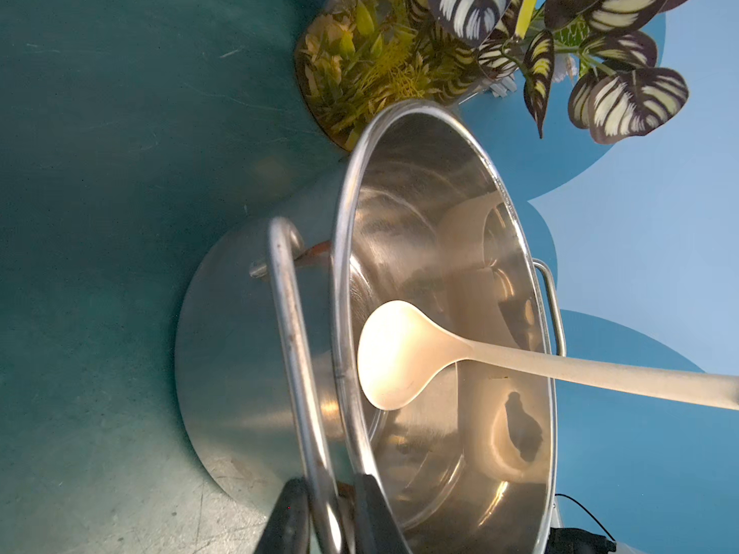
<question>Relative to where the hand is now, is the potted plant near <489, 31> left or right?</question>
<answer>right</answer>
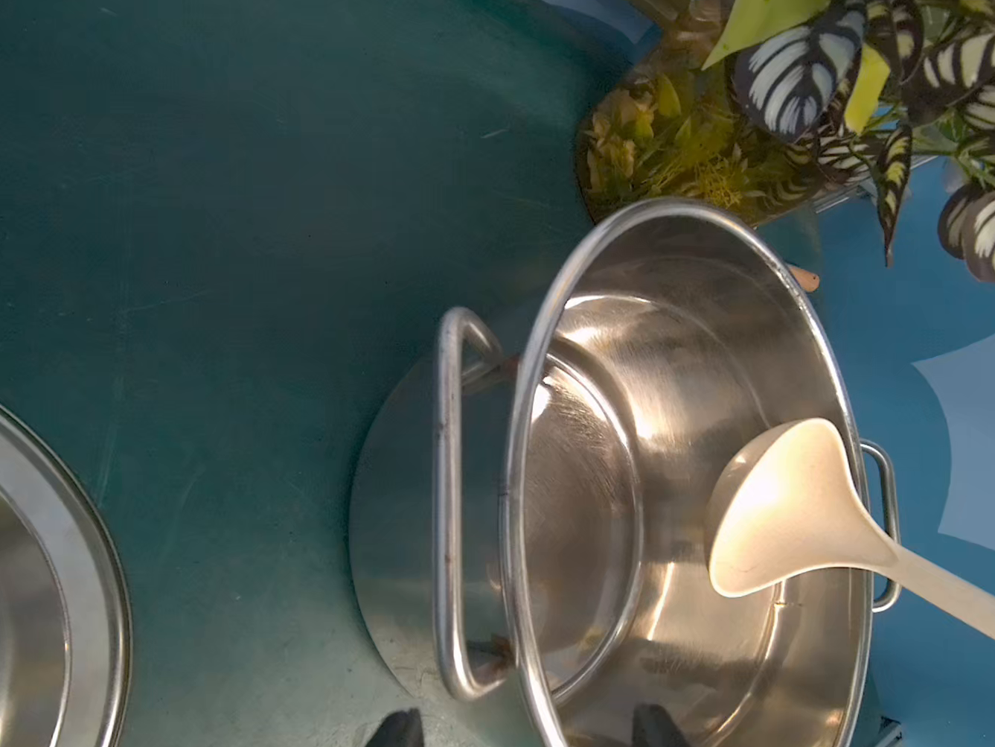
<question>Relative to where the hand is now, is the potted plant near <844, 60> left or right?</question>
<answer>right</answer>
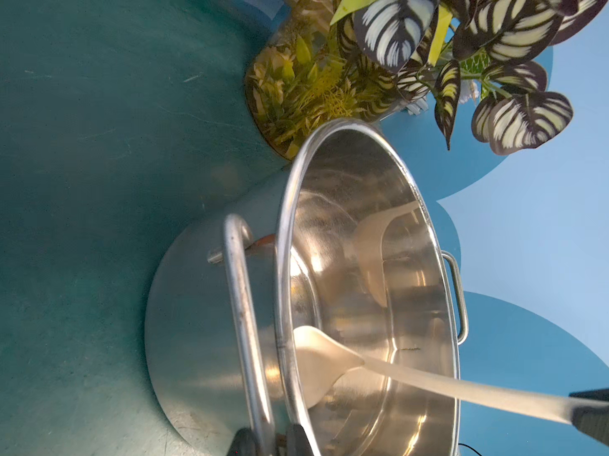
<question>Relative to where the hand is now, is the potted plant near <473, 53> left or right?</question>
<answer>right</answer>
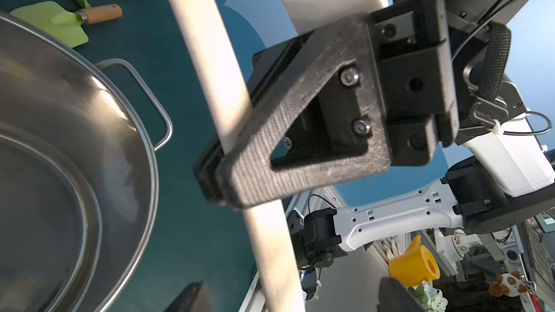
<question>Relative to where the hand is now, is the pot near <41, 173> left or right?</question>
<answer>left</answer>
